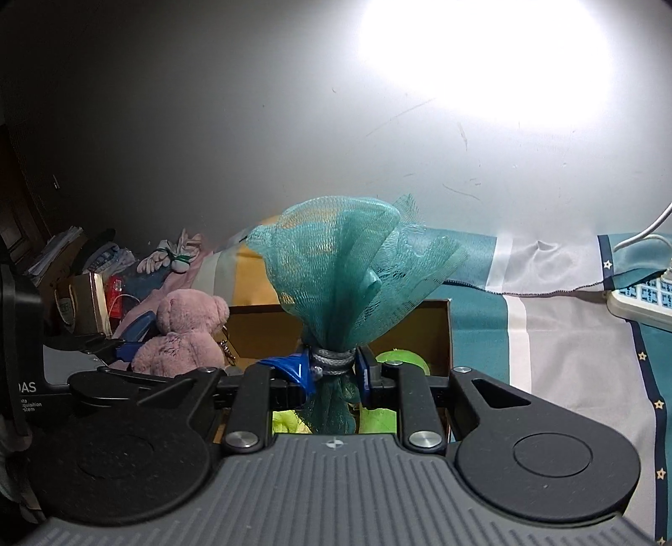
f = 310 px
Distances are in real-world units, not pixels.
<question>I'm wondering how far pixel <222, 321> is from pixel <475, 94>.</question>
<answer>44.6cm</answer>
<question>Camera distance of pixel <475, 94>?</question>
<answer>37.0cm</answer>
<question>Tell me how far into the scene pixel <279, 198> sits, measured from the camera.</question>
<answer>62.0cm</answer>
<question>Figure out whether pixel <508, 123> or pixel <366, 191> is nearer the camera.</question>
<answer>pixel <508, 123></answer>
